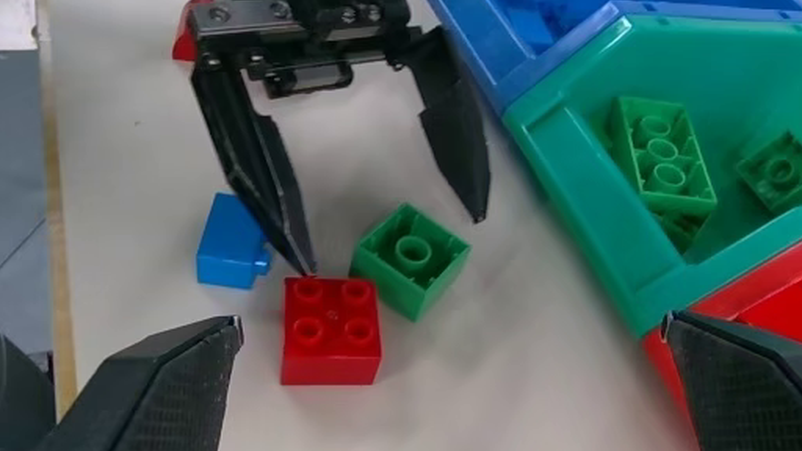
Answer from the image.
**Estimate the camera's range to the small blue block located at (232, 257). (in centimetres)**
20.8 centimetres.

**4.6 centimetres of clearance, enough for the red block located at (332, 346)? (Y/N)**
Y.

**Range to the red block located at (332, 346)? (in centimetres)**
19.5 centimetres.

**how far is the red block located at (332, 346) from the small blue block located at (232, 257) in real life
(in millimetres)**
47 millimetres.

